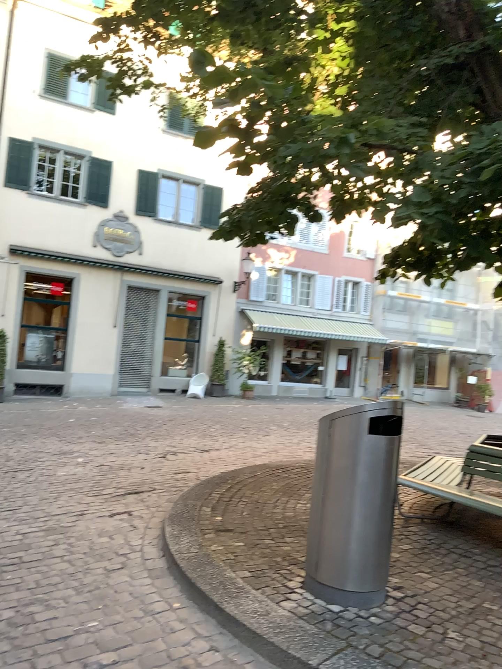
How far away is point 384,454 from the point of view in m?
3.16

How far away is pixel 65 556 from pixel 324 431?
6.73 ft

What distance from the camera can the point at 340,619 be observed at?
9.58ft

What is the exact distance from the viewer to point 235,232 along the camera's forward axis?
4406 millimetres

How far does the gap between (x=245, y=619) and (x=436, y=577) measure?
1404 mm

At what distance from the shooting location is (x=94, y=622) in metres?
3.00

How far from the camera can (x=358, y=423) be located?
3.26m

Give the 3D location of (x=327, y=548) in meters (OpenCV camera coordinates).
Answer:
(0.45, 1.30, 3.26)

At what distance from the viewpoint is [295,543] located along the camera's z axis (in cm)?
405

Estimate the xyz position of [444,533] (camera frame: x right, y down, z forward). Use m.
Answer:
(1.56, 1.66, 4.47)

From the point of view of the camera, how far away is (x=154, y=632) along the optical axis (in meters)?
2.92

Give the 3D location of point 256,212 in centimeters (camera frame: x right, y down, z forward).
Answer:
(5, -92, 445)

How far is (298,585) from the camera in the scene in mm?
3291

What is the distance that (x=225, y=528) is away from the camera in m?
4.32
